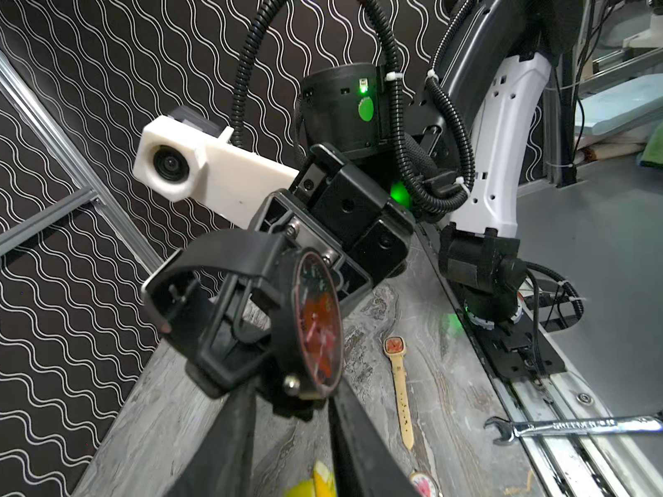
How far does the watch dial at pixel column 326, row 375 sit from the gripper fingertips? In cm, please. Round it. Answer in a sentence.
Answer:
Measured at the fingertips, my distance to the watch dial at pixel column 326, row 375 is 3 cm.
